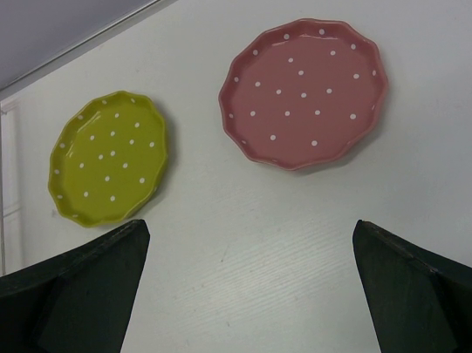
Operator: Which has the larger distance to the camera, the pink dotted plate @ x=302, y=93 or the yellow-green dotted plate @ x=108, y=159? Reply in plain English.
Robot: The yellow-green dotted plate is the farther one.
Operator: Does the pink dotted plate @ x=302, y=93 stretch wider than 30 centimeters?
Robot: No
